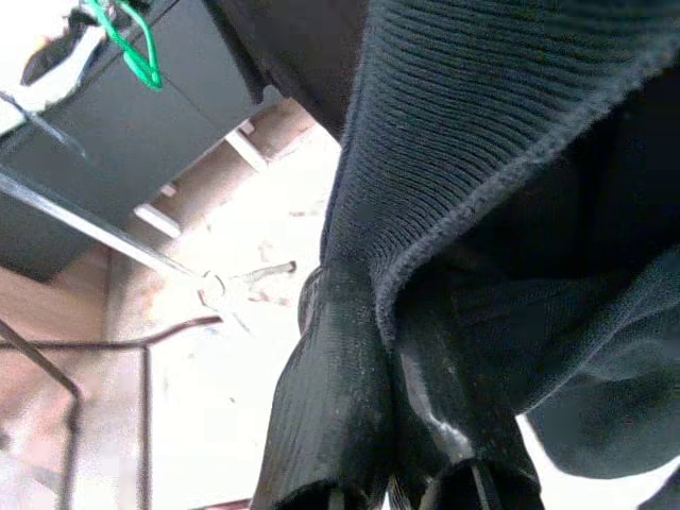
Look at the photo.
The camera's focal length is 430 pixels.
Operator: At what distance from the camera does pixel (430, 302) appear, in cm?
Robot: 6.6 cm
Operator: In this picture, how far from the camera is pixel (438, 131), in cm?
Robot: 6.3 cm
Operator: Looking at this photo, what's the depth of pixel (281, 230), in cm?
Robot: 112.9 cm
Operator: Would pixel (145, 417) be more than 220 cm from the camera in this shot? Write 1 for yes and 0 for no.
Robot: 0
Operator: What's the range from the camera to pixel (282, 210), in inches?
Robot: 45.9 in
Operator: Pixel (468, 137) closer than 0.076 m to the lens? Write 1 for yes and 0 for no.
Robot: 1
